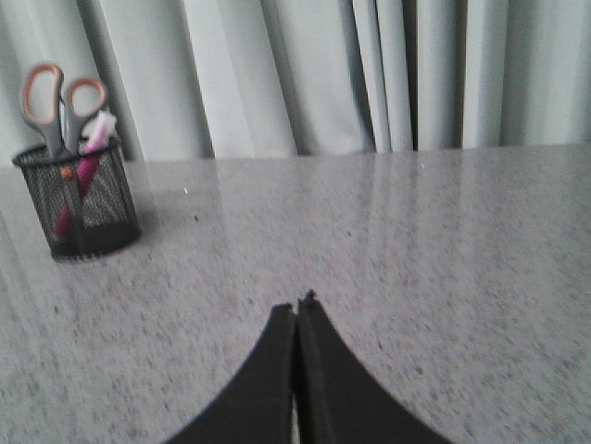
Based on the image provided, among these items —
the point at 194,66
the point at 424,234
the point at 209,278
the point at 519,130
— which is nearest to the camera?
the point at 209,278

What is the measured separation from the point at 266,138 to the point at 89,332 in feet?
1.382

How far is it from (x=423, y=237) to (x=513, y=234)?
0.232ft

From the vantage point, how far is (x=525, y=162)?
52.2 cm

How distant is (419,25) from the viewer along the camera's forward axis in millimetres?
583

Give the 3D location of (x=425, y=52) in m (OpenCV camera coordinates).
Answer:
(0.171, -0.223, 0.593)

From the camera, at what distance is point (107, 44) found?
68.9 cm

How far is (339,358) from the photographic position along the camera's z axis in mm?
85

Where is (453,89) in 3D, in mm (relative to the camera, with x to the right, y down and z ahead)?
(214, -179, 613)

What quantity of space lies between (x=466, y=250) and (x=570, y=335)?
10.9 centimetres

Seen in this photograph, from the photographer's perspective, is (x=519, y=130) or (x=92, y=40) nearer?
(x=519, y=130)

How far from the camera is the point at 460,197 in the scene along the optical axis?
454 millimetres

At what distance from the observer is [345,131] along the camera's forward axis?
26.62 inches

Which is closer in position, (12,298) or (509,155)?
(12,298)

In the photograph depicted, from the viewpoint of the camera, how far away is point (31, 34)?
716 mm

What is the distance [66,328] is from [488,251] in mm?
311

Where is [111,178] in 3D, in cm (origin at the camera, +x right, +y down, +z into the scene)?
(-16.7, -4.0, 41.5)

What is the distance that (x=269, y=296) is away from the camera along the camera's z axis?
32.6cm

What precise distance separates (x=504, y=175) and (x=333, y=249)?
237 mm

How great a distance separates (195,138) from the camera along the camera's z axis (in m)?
0.713

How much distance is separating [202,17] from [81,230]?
1.172 feet

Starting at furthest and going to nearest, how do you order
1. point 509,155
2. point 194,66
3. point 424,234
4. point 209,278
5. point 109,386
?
1. point 194,66
2. point 509,155
3. point 424,234
4. point 209,278
5. point 109,386

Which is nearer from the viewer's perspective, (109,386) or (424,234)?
(109,386)
